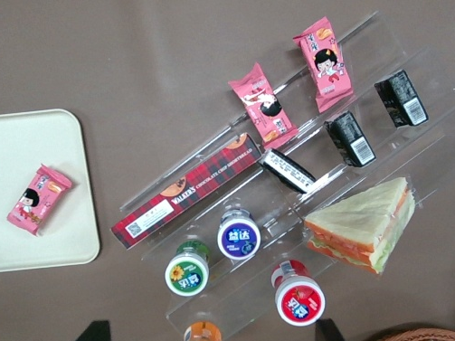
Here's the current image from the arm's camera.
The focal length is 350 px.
Would you say the sandwich at (357, 230) is less than 10 centimetres from the gripper's fingertips?
A. No
B. Yes
A
